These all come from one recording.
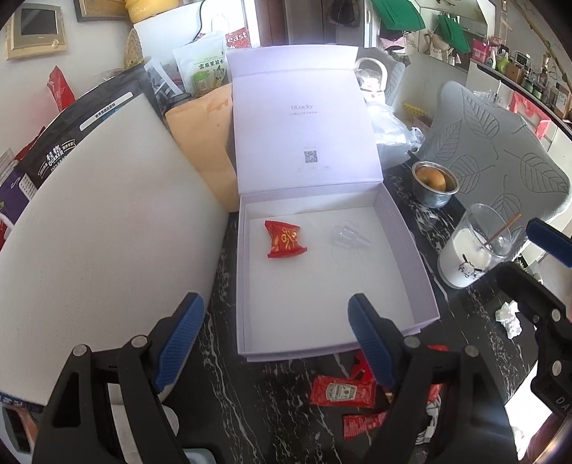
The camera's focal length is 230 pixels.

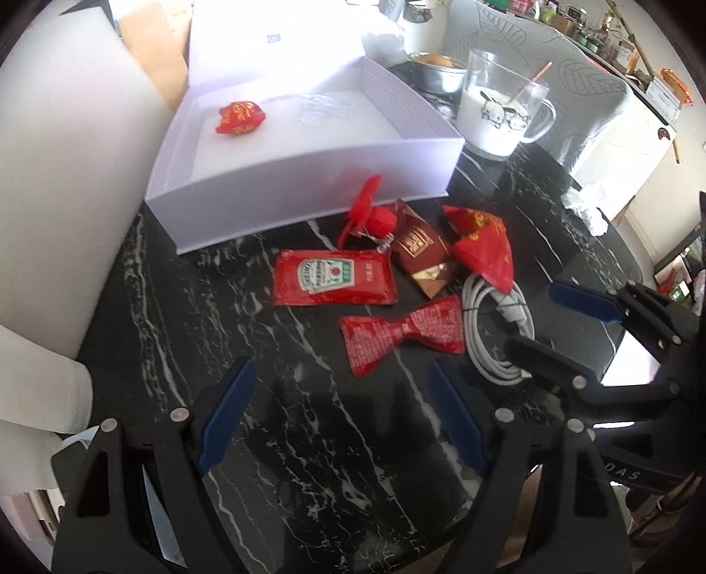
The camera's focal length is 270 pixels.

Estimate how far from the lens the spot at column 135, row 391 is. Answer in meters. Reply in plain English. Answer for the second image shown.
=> From the lens, the spot at column 135, row 391 is about 0.133 metres away.
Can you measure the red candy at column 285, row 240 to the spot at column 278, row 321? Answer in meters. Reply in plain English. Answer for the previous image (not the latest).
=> The real-world distance between the red candy at column 285, row 240 and the spot at column 278, row 321 is approximately 0.109 metres.
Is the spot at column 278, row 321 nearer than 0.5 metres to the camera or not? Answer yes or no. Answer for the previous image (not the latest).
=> yes
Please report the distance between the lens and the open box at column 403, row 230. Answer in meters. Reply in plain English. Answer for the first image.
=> Looking through the camera, the open box at column 403, row 230 is about 0.284 metres away.
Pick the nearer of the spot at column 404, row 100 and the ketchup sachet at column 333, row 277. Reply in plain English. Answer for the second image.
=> Comparing the spot at column 404, row 100 and the ketchup sachet at column 333, row 277, the smaller distance from the camera belongs to the ketchup sachet at column 333, row 277.
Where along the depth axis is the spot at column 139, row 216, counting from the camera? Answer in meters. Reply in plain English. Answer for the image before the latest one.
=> Seen from the camera, the spot at column 139, row 216 lies at a depth of 0.193 metres.
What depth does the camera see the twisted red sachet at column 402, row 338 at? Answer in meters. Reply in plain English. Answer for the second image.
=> From where the picture was taken, the twisted red sachet at column 402, row 338 is about 0.144 metres away.
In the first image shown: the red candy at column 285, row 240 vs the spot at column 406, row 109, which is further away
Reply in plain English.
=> Between the red candy at column 285, row 240 and the spot at column 406, row 109, the more distant from the lens is the spot at column 406, row 109.
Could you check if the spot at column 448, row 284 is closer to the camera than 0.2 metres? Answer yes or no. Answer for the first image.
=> no
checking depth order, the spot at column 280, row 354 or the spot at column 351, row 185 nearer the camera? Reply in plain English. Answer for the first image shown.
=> From the camera's viewpoint, the closer of the spot at column 280, row 354 and the spot at column 351, row 185 is the spot at column 280, row 354.
